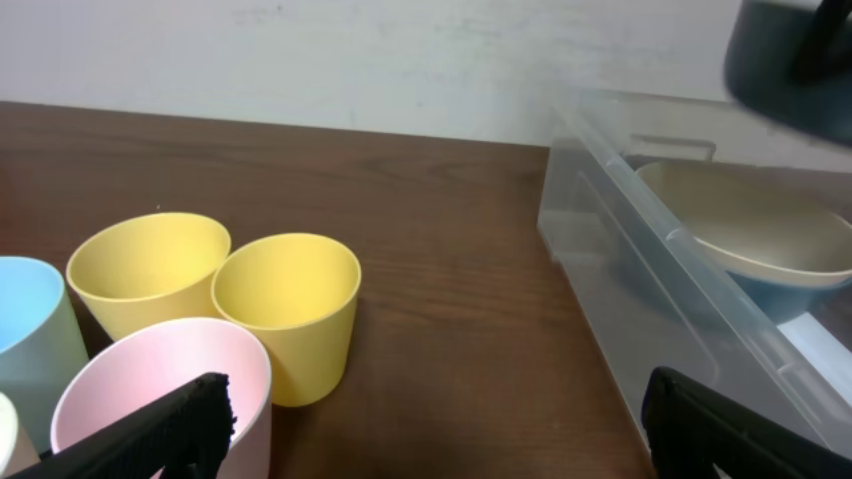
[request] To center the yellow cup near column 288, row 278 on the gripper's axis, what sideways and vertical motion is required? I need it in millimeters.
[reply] Left 89mm / down 70mm.
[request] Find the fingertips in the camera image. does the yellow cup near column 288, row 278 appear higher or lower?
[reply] Higher.
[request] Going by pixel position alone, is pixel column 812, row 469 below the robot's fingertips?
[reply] Yes.
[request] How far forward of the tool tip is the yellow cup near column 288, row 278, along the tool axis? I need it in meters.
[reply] ~0.164m.
